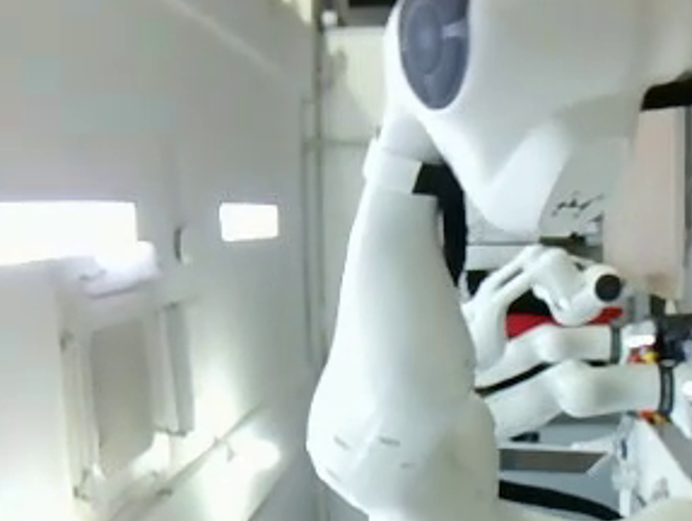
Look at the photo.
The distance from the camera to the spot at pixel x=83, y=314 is 8.1 ft.
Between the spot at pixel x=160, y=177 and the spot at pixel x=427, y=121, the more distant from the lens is the spot at pixel x=160, y=177.
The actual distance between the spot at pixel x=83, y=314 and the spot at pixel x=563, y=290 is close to 4.6 ft.
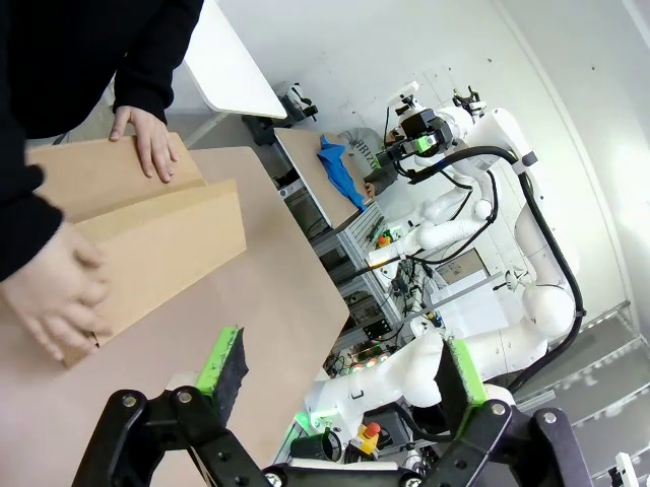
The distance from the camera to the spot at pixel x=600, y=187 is 6.2 ft.
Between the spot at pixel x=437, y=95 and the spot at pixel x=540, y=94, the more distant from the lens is the spot at pixel x=437, y=95.
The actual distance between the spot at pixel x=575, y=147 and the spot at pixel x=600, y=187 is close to 1.0 ft.
